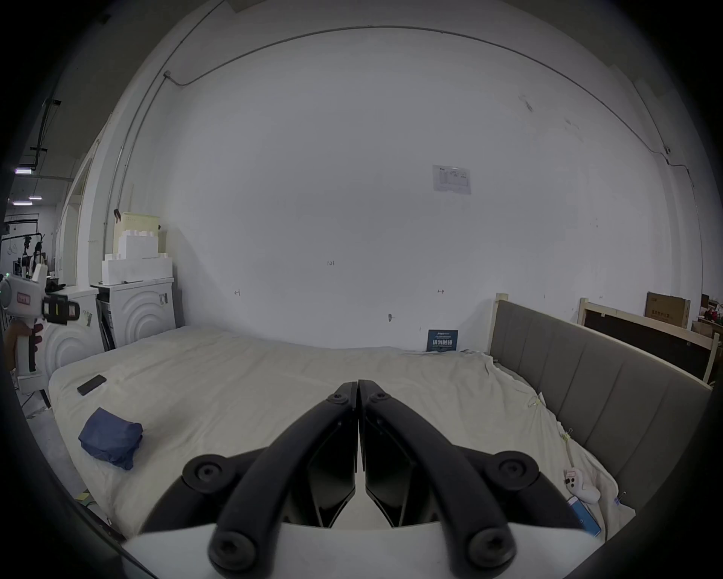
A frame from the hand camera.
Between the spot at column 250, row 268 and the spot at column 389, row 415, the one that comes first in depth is the spot at column 389, row 415.
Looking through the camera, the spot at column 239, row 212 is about 118.9 centimetres away.
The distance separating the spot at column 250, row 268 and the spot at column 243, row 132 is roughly 103.6 centimetres.
